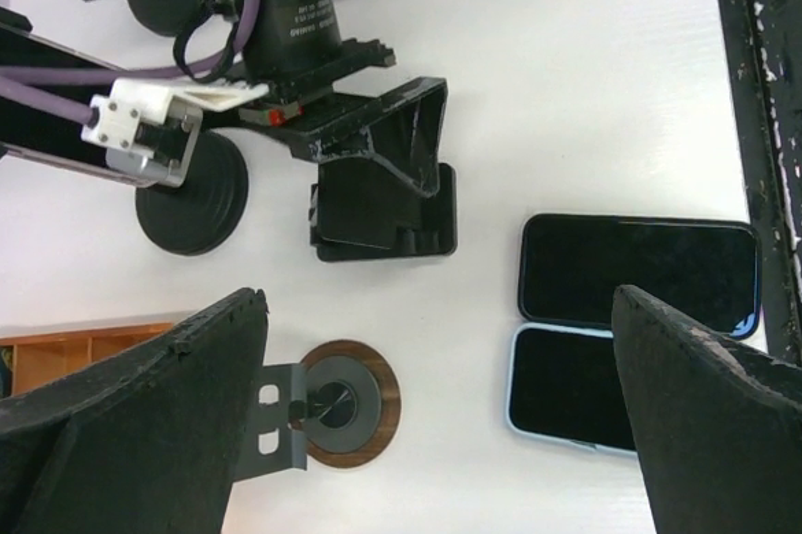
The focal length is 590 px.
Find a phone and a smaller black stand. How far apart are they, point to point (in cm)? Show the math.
Phone: at (688, 259), depth ≈ 37.9 cm
Smaller black stand: at (191, 214), depth ≈ 50.5 cm
Difference in the image plane ≈ 37.4 cm
Depth difference = 50.5 - 37.9 = 12.6 cm
Distance = √(difference in the image plane² + depth difference²) = √(37.4² + 12.6²) = 39.5 cm
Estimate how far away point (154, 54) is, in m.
0.56
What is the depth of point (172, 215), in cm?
51.2
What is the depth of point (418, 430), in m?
0.43
